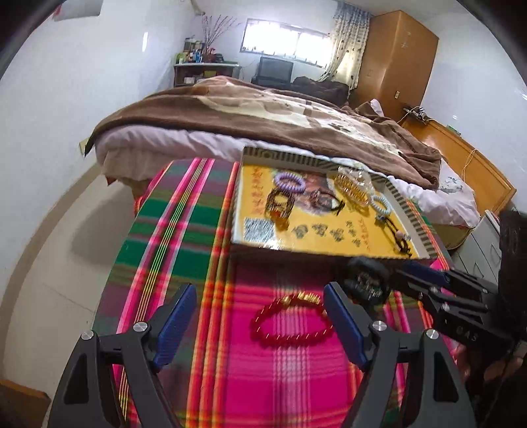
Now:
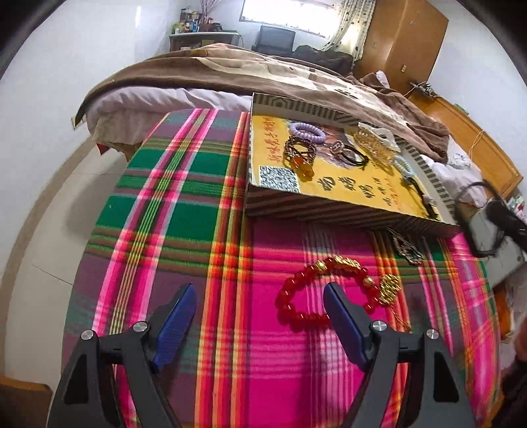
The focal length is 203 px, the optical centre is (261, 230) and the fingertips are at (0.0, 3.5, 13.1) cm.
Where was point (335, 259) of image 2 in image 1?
[298, 295]
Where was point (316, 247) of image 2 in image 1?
[285, 285]
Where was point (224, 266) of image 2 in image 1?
[213, 299]
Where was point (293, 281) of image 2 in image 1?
[263, 311]
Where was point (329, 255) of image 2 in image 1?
[294, 292]
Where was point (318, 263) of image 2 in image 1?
[283, 299]
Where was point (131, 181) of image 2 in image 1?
[142, 228]
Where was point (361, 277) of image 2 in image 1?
[321, 309]
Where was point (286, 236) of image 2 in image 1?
[261, 277]
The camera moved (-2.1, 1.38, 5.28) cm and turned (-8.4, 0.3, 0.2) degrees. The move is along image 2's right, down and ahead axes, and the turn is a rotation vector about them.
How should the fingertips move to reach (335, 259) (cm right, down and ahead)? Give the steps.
Same point in image 1: (298, 295)
Lens distortion: small
Corrected for the turn = (298, 295) rotated by (8.4, -0.3, -0.2) degrees = (296, 263)
Shift in x = 296 − 335 = -39 px
Pixels from centre = 296 − 261 = 35 px
Depth = (focal length × move right − pixels from centre × move ahead) ÷ shift = (203 × (-2.1) − 35 × 5.28) ÷ (-39) = (-426.3 − 184.8) ÷ (-39) = -611.1 ÷ (-39) = 15.7 cm
Right of the camera ≈ 6.1 cm
Down from the camera ≈ 2.4 cm
Offset = (right, down, depth) − fingertips = (6.1, 2.4, 15.7) − (0.0, 3.5, 13.1) = (6.1, -1.1, 2.6) cm
Between the fingers? no
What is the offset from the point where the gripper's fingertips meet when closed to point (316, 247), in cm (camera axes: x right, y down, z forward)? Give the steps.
Same point in image 1: (285, 285)
Lens distortion: small
Corrected for the turn = (285, 285) rotated by (8.4, -0.3, -0.2) degrees = (283, 254)
Shift in x = 283 − 316 = -33 px
Pixels from centre = 283 − 261 = 22 px
Depth = (focal length × move right − pixels from centre × move ahead) ÷ shift = (203 × (-2.1) − 22 × 5.28) ÷ (-33) = (-426.3 − 116.16) ÷ (-33) = -542.46 ÷ (-33) = 16.4 cm
Right of the camera ≈ 4.6 cm
Down from the camera ≈ 1.4 cm
Offset = (right, down, depth) − fingertips = (4.6, 1.4, 16.4) − (0.0, 3.5, 13.1) = (4.6, -2.1, 3.3) cm
Between the fingers? no
